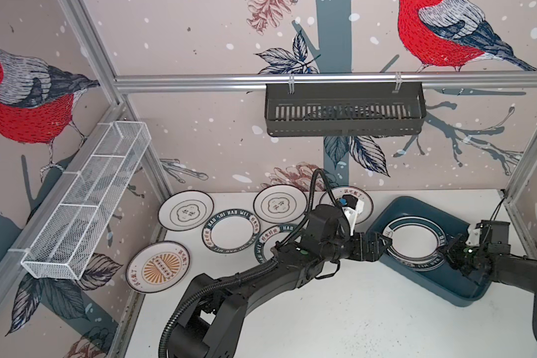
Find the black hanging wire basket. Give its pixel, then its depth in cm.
(290, 110), 95.3 cm
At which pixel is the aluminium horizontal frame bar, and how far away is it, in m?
(119, 80), 0.935 m
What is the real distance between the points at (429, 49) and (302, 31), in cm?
32.6
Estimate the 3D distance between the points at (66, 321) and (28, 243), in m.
0.23
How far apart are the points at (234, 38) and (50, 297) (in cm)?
71.8
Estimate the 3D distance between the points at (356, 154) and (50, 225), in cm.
81.9
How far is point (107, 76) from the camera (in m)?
0.91
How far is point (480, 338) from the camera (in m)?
0.90
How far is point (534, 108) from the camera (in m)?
1.03
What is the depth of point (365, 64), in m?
0.95
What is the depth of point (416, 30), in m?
0.88
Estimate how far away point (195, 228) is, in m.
1.13
